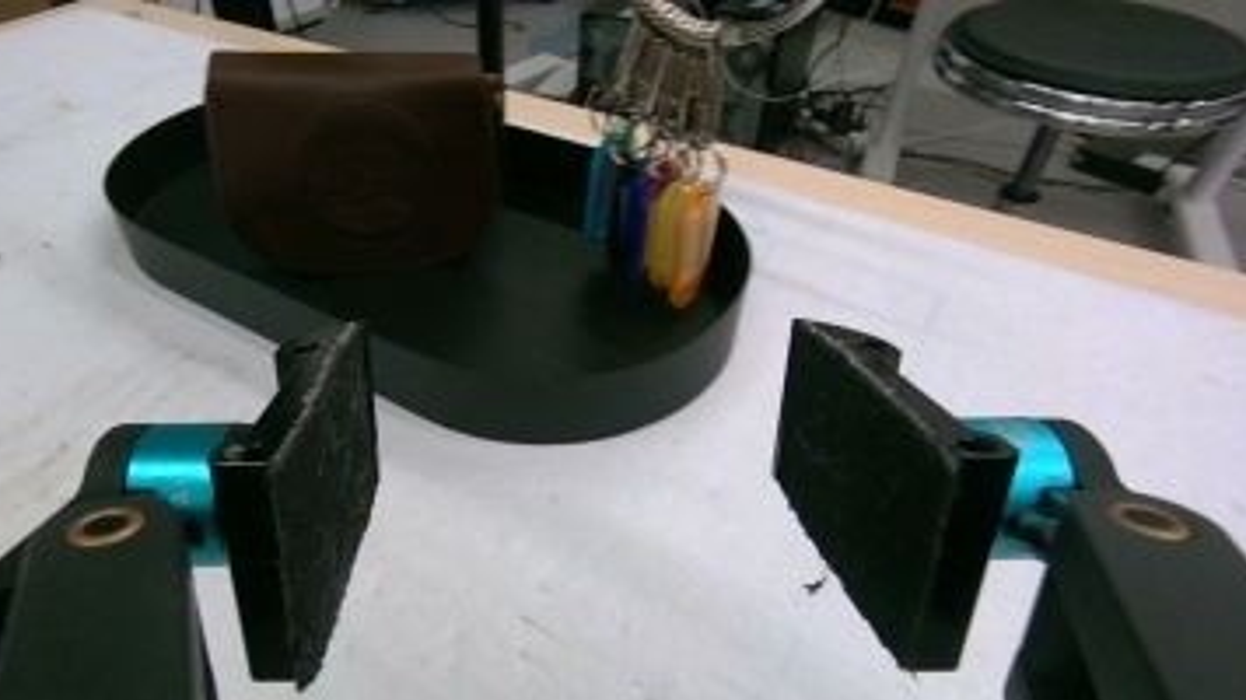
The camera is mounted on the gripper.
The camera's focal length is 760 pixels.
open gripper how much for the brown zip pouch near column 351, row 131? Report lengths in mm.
106 millimetres

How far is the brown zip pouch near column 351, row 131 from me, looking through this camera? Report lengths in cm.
28.3 centimetres

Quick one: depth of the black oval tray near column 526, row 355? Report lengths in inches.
11.2 inches

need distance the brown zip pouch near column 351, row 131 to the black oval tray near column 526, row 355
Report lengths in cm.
10.6 centimetres

